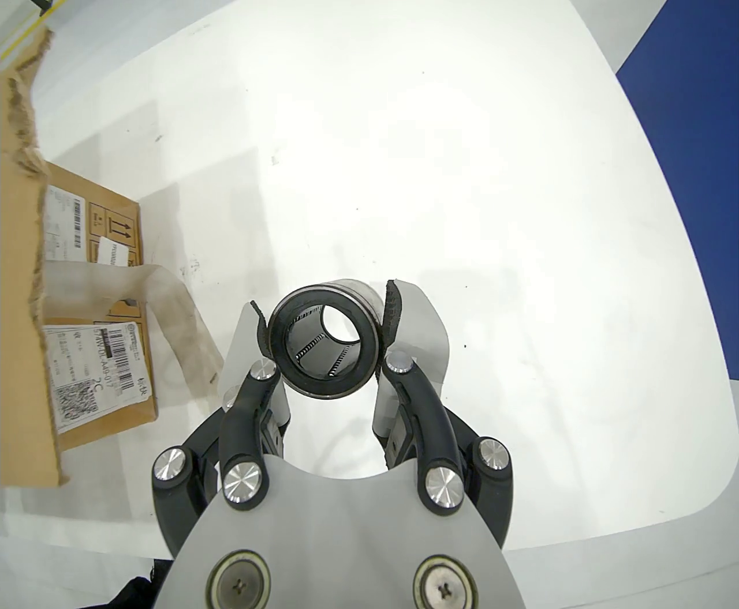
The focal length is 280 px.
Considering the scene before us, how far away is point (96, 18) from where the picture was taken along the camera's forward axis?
57.58 inches

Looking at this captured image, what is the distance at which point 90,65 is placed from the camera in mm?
1400

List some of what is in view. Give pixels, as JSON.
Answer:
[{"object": "hollow metal cylinder", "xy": [324, 345]}, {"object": "box wall", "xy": [86, 323]}]
